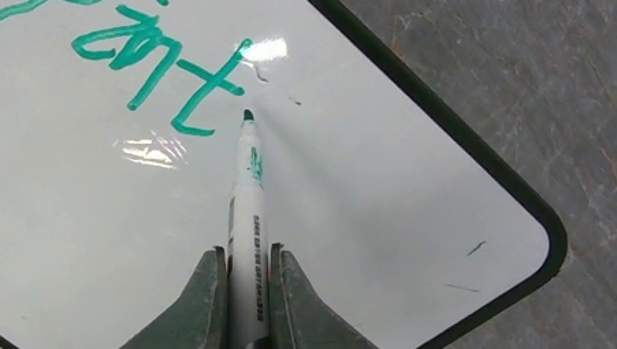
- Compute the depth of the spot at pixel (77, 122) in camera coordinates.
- About 7.8 in
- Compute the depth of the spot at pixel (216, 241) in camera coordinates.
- About 8.5 in
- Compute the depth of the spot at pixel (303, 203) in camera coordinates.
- About 8.1 in
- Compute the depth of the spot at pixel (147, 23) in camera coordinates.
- About 7.1 in
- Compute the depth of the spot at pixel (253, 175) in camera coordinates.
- About 6.4 in
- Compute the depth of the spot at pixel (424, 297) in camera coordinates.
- About 8.6 in
